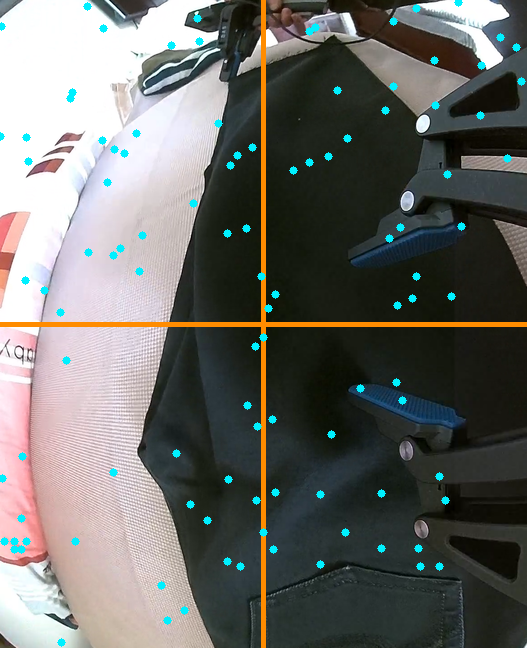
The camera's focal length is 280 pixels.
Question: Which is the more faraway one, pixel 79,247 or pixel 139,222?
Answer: pixel 79,247

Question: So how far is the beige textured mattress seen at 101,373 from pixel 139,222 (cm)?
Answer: approx. 16.6 cm

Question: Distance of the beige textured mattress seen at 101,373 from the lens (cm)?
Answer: approx. 22.4 cm

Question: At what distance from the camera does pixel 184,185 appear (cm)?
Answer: approx. 25.7 cm

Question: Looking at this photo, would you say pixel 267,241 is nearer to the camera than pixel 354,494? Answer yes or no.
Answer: no

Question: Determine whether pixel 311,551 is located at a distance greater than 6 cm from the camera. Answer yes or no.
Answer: yes

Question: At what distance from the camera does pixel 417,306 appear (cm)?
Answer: approx. 12.3 cm

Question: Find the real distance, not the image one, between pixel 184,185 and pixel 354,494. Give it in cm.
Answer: approx. 30.1 cm

